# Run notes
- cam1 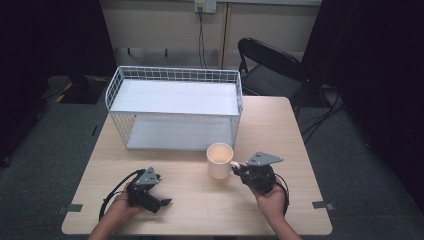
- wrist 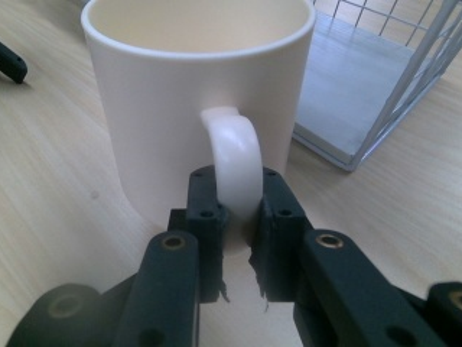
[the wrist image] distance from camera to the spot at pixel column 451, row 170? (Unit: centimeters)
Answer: About 23.4 centimetres.
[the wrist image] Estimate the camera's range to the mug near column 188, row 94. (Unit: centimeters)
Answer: About 8.7 centimetres.
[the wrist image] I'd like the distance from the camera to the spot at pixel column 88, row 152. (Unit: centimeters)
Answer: About 22.5 centimetres.
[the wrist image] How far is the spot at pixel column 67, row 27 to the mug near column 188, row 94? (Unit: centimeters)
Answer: About 32.6 centimetres.
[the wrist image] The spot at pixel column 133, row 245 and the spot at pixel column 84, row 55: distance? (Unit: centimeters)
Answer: About 21.6 centimetres.
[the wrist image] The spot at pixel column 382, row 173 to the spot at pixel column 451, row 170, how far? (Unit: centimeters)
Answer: About 5.0 centimetres.
